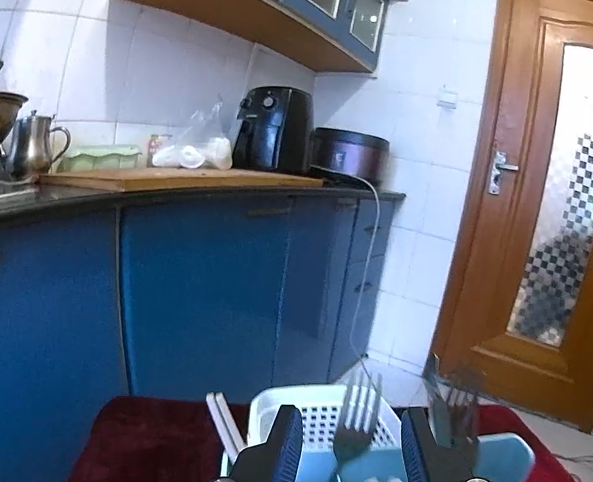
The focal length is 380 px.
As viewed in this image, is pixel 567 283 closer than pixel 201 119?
No

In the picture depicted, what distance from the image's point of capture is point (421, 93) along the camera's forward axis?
146.4cm

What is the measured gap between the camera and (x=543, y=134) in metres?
1.211

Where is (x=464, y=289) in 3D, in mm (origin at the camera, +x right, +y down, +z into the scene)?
(691, 185, 1438)

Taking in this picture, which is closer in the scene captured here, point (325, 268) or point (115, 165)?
point (115, 165)

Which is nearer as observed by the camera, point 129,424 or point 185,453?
point 185,453

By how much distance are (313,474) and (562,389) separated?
5.184ft

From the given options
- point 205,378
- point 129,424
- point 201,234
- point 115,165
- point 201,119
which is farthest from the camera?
point 201,119

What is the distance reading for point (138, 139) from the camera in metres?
1.052

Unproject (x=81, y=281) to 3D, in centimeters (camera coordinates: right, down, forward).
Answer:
(-31.9, 4.2, 49.0)

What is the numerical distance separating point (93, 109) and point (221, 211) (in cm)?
56.1

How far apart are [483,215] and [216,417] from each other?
4.742ft

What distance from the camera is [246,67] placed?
133.6 centimetres

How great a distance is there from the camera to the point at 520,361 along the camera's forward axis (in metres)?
1.317

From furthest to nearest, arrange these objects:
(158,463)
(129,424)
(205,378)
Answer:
(205,378), (129,424), (158,463)

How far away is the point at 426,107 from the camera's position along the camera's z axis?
1.462 m

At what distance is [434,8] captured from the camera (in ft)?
4.523

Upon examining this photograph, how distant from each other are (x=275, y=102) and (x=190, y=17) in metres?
0.443

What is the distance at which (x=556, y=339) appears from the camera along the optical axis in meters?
1.251

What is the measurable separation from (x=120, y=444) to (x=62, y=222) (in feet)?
0.987

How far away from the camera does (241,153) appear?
112.7cm

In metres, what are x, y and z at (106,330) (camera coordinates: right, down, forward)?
(-0.310, 0.127, 0.541)

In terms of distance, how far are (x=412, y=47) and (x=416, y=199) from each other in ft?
2.290
